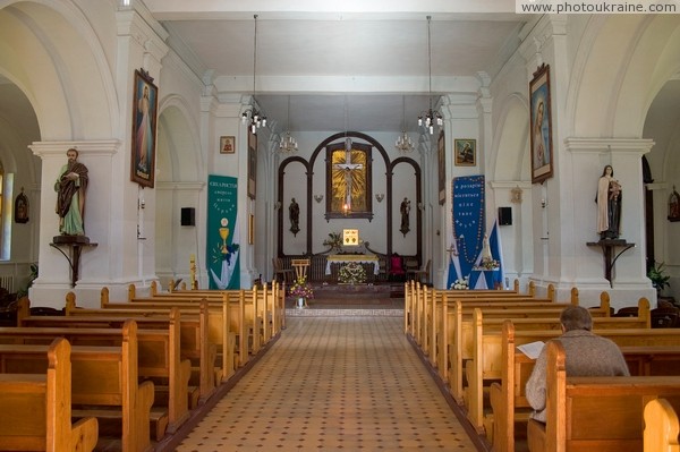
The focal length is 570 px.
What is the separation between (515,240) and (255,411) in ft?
30.2

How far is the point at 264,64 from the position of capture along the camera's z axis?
41.0 ft

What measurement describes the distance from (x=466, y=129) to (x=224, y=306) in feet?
32.6

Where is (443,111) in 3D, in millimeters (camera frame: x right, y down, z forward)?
(2565, -2831, 13984)

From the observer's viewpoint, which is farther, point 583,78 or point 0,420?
point 583,78

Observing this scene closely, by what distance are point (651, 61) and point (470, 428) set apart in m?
6.13

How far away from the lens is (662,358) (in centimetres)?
363

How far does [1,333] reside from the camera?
406 centimetres

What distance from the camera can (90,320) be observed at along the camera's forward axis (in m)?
4.83

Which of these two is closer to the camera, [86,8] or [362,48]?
[86,8]

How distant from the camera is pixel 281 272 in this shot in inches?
711

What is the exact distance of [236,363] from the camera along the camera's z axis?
636 centimetres

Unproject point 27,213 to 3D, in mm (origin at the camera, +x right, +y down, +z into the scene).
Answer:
(-7873, -314, 14258)

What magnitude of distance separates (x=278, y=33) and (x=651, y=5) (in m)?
6.34

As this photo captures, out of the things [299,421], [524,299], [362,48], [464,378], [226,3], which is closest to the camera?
[299,421]

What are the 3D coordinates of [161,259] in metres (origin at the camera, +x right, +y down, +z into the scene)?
(-3.99, 0.76, 12.65)

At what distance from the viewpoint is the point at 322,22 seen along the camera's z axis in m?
10.2

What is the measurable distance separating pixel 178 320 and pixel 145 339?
0.85 ft

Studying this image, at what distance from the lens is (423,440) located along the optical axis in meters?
4.16

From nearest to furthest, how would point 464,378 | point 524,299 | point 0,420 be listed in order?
point 0,420 < point 464,378 < point 524,299

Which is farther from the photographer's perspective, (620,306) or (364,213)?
(364,213)

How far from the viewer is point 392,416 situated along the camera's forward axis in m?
4.76

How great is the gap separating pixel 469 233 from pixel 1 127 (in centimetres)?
1158
